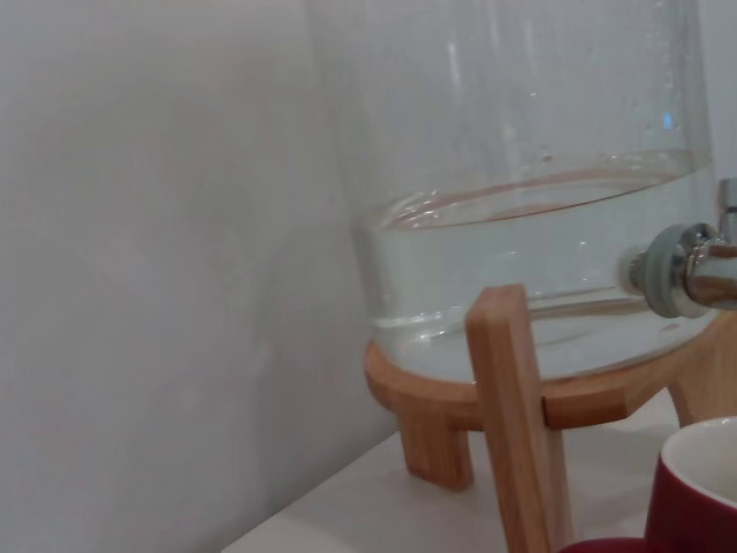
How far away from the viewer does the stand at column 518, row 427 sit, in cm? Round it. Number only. 22
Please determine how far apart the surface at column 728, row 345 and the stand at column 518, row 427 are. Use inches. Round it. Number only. 6
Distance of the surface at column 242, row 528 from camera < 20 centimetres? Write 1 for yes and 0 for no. 0
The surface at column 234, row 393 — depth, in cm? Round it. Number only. 40
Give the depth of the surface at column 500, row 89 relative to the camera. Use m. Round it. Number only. 0.26
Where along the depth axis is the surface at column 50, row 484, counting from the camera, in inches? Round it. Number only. 13
